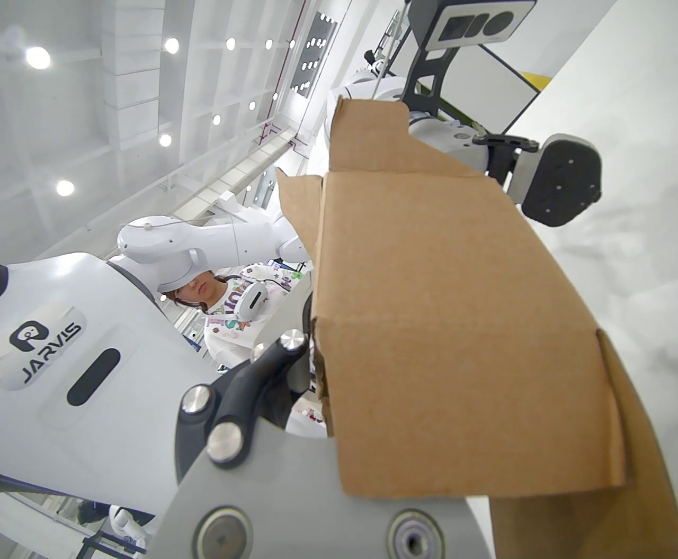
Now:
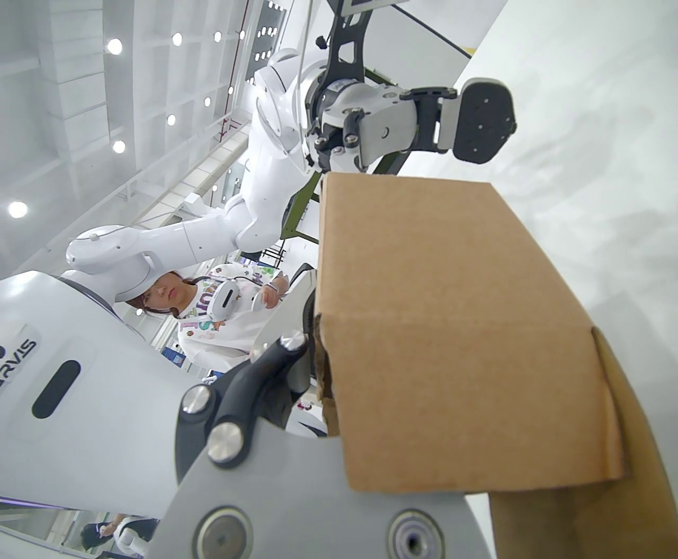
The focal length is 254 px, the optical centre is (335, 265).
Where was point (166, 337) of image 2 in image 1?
[183, 328]
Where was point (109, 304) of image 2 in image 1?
[152, 295]
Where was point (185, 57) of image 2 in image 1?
[236, 61]
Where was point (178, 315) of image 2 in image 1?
[206, 311]
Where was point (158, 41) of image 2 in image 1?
[212, 44]
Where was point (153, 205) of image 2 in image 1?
[190, 198]
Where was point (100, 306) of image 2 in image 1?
[146, 296]
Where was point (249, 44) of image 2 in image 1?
[297, 54]
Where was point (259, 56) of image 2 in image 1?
[306, 66]
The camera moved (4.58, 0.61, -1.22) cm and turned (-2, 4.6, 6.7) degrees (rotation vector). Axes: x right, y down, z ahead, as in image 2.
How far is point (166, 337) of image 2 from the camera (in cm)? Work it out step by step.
Match in image 1: (183, 328)
Lens distortion: small
Corrected for the turn = (183, 328) rotated by (2, -4.6, -6.7) degrees = (164, 341)
Shift in y = 341 − 337 = 4 px, too small to triangulate
Depth by eye ≈ 480.4 cm
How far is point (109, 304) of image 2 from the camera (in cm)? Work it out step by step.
Match in image 1: (152, 295)
Lens distortion: too large to triangulate
Depth by eye ≈ 41.9 cm
